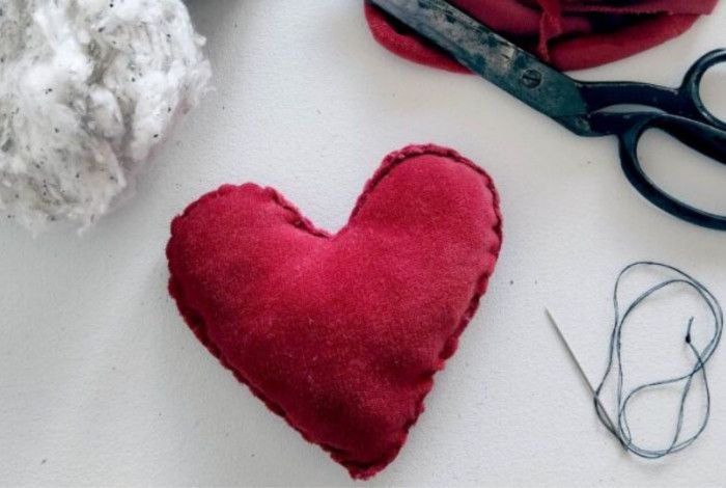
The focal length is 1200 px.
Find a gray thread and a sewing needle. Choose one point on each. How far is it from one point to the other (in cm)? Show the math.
Gray thread: pixel (687, 379), depth ≈ 43.3 cm
Sewing needle: pixel (579, 367), depth ≈ 43.4 cm
Offset across the image ≈ 3.9 cm
Depth offset = 43.4 - 43.3 = 0.1 cm
Straight-line distance = √(offset across the image² + depth offset²) = √(3.9² + 0.1²) = 3.9 cm
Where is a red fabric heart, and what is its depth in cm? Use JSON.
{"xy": [341, 295], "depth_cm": 40.3}
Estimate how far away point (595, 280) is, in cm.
43.6
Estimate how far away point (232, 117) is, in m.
0.445
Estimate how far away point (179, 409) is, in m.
0.438
